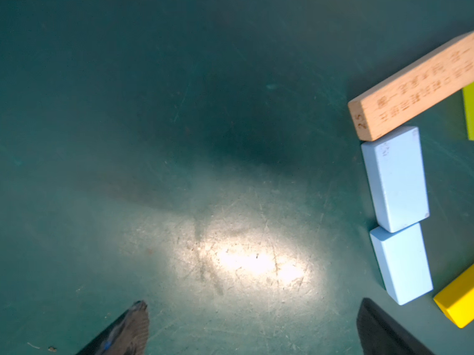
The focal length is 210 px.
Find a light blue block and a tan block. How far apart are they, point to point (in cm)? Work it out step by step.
Light blue block: at (391, 155), depth: about 12.7 cm
Tan block: at (451, 67), depth: about 11.8 cm
Offset across the image: about 5.3 cm
Depth offset = 12.7 - 11.8 = 0.9 cm
Straight-line distance = sqrt(offset across the image^2 + depth offset^2) = sqrt(5.3^2 + 0.9^2) = 5.4 cm
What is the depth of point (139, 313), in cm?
8.3
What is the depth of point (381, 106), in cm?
11.9
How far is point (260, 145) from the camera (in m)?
0.129
